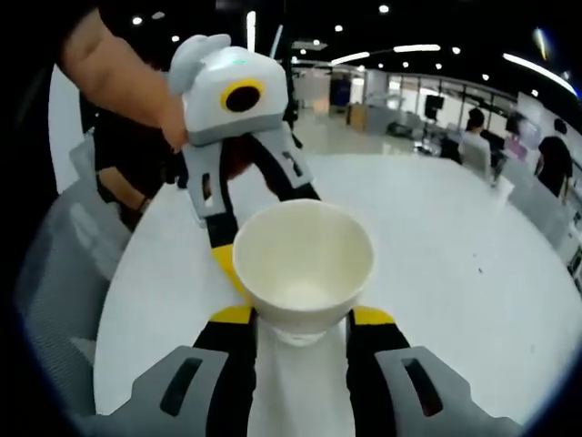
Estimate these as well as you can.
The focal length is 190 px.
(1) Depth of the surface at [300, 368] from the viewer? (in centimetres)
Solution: Somewhere near 16.1 cm.
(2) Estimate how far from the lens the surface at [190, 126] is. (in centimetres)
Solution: Depth: 12.2 cm.
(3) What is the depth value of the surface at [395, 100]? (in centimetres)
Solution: I'd estimate 499.1 cm.
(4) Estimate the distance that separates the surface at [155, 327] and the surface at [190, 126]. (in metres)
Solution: They're about 0.241 m apart.
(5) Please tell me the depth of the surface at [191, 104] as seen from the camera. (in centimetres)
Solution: Close to 11.0 cm.
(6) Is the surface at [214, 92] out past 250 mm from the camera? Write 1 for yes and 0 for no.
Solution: 0
